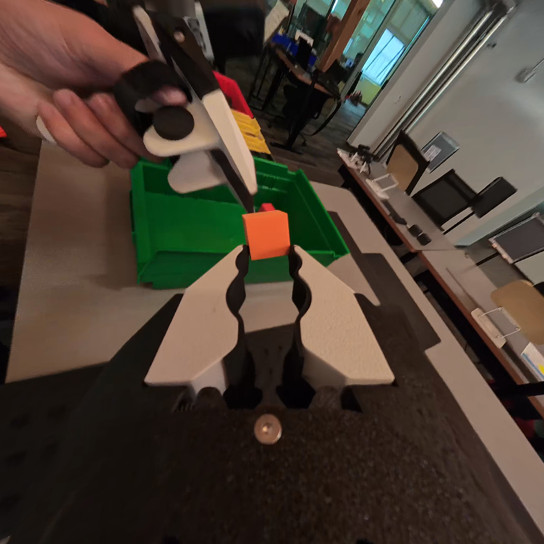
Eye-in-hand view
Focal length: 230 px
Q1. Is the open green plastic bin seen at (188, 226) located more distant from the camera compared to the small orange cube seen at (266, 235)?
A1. yes

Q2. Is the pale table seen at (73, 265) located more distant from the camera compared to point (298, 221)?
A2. no

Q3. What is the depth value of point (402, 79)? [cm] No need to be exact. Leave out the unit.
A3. 399

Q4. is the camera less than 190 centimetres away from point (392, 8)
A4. no

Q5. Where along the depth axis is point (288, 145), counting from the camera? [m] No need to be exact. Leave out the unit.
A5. 3.28

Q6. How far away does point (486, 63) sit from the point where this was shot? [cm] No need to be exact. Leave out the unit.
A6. 348

